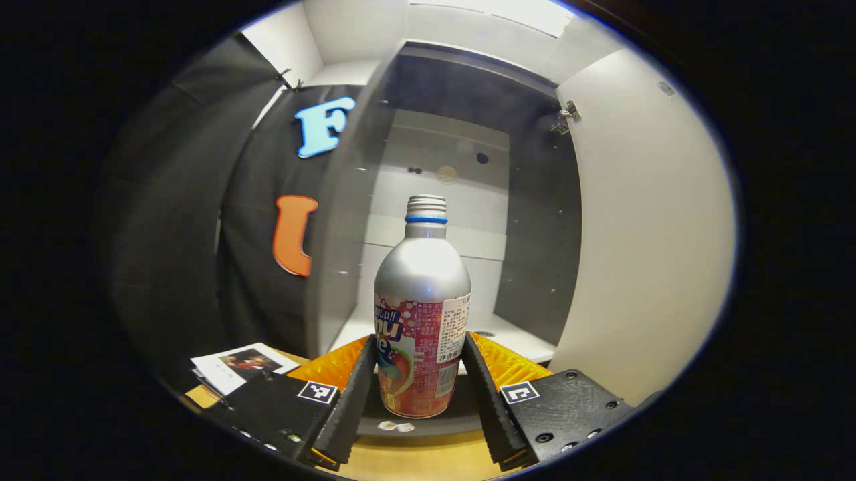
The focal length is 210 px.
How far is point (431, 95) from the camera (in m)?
0.432
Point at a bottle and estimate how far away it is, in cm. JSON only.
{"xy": [423, 276], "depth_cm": 10.3}
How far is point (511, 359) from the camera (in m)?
0.097
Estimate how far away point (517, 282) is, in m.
0.449
